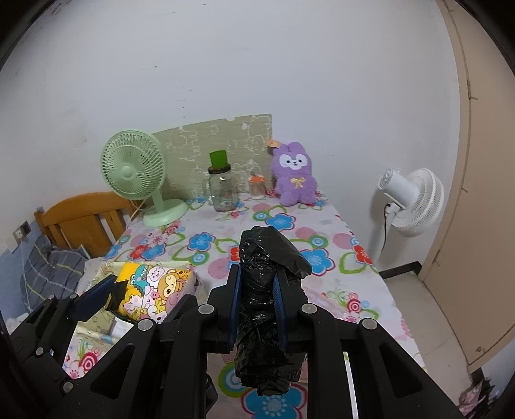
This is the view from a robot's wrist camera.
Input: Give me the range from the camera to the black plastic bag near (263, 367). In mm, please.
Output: 92 millimeters
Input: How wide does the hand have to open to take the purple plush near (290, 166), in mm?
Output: 118 millimeters
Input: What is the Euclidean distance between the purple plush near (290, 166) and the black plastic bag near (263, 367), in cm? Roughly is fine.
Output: 58 centimeters
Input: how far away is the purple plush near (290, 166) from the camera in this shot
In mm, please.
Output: 604 millimeters
